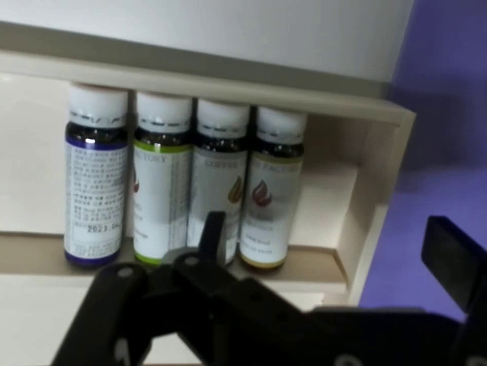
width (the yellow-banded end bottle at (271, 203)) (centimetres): 2.5
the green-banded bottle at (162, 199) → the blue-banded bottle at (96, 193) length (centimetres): 2.7
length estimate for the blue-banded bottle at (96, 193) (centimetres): 8.0
